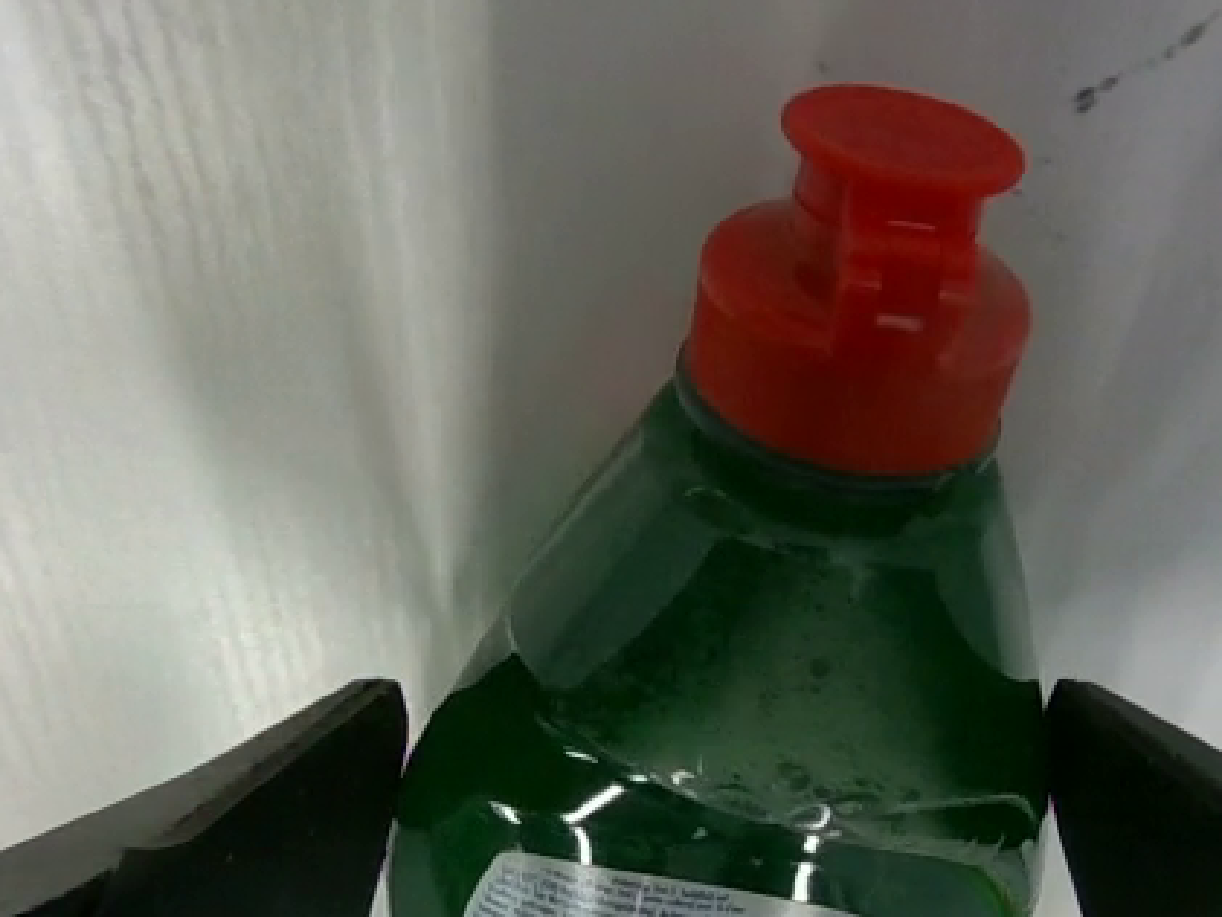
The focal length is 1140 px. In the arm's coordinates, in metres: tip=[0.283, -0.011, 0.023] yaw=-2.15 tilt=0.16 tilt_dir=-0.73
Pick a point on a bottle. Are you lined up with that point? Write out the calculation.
Bottle: pixel (724, 808)
Where the gripper would land: (718, 706)
Gap right in the picture ≈ 0.000 m
Gap up in the picture ≈ 0.019 m, ignoring height (the point only appears below the landing spot because of the viewpoint)
Picture right, in the arm's axes = (cos(yaw), sin(yaw)) = (cos(-2.15), sin(-2.15)) = (-0.547, -0.837)
Picture up, in the arm's axes = (-sin(yaw), cos(yaw)) = (0.837, -0.547)
Move = gap right · picture right + gap up · picture up = 0.000 · (-0.547, -0.837) + 0.019 · (0.837, -0.547) = (0.016, -0.010) m
Target = tip + move = (0.283, -0.011) + (0.016, -0.010) = (0.299, -0.021) m
Length of the move = √(0.016² + (-0.010)²) = 0.019 m
Lined up (within 0.02 m)? 0.019 < 0.02, so yes
